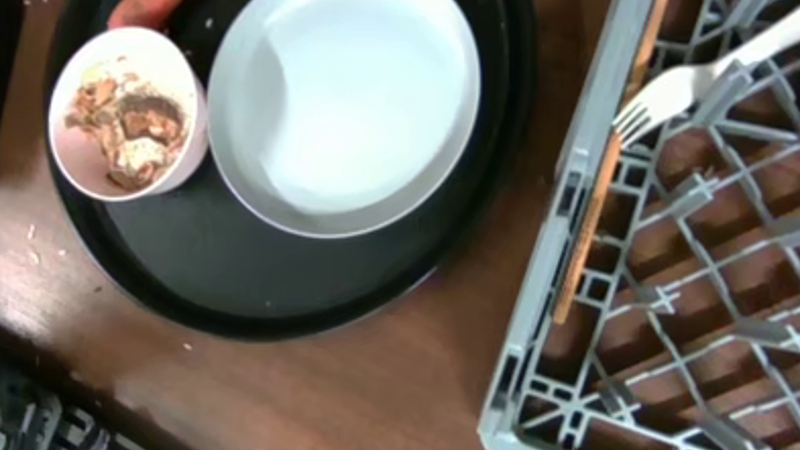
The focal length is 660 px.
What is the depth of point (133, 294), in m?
0.48
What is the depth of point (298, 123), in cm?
45.7
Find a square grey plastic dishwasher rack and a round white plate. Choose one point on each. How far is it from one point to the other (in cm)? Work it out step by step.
Square grey plastic dishwasher rack: at (721, 282), depth ~ 35.5 cm
Round white plate: at (345, 92), depth ~ 44.6 cm
Offset across the image ~ 23.5 cm
Depth offset = 44.6 - 35.5 = 9.1 cm
Straight-line distance = sqrt(offset across the image**2 + depth offset**2) = sqrt(23.5**2 + 9.1**2) = 25.2 cm
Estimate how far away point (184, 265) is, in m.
0.48
